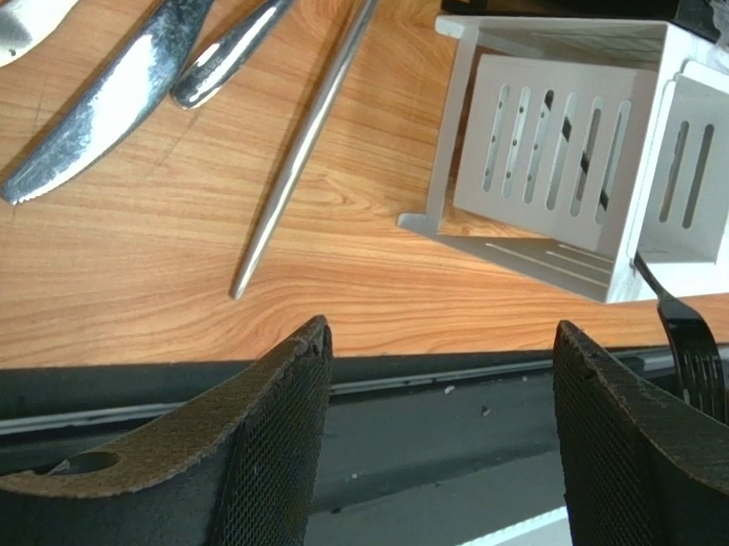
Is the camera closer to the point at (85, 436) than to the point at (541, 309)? Yes.
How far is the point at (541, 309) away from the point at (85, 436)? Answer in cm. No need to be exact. distance from the point at (541, 309) to the point at (85, 436) is roughly 29 cm
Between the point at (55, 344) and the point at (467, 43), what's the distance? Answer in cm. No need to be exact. From the point at (55, 344) to the point at (467, 43) it is 23 cm.
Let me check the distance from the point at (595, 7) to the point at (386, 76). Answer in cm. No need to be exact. Taking depth into account, the point at (595, 7) and the point at (386, 76) are 10 cm apart.
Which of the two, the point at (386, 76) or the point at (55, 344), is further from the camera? Of the two, the point at (386, 76) and the point at (55, 344), the farther is the point at (386, 76).
